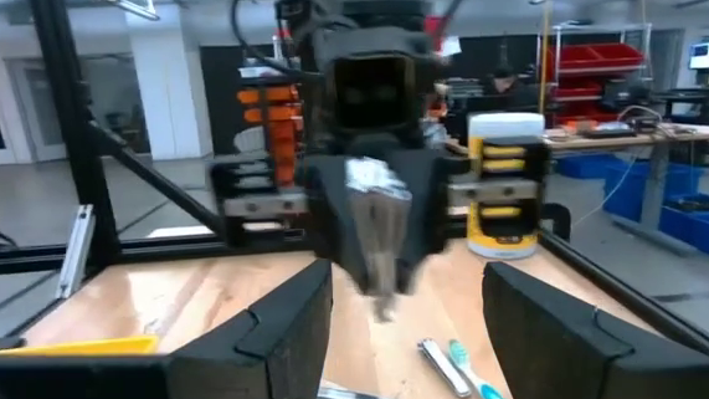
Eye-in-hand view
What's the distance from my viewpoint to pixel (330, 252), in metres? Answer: About 0.211 metres.
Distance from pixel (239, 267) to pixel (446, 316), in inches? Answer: About 13.6 inches.
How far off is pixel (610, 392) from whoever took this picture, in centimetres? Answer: About 5.6 centimetres.
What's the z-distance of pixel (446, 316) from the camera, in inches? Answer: About 18.4 inches.
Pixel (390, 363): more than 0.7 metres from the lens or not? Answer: No.
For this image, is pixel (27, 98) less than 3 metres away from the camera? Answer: No.
